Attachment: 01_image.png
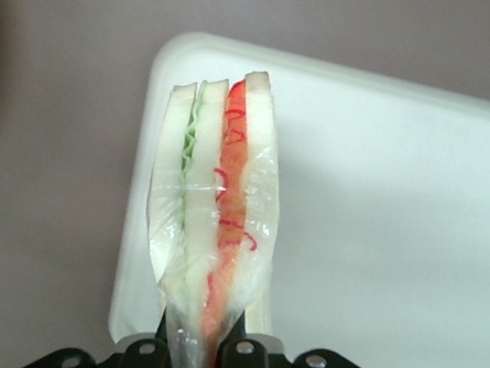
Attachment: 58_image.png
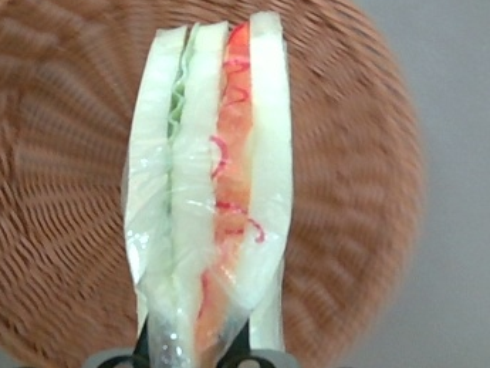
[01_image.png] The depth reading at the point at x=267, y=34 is 30.5 cm.
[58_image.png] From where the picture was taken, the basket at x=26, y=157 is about 35.7 cm away.
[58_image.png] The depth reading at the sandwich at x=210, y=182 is 14.7 cm.
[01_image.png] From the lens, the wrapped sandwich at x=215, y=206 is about 15.0 cm away.
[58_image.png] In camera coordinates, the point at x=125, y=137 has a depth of 35.4 cm.
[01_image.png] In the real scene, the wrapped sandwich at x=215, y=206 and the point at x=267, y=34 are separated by 19.5 cm, point to point.
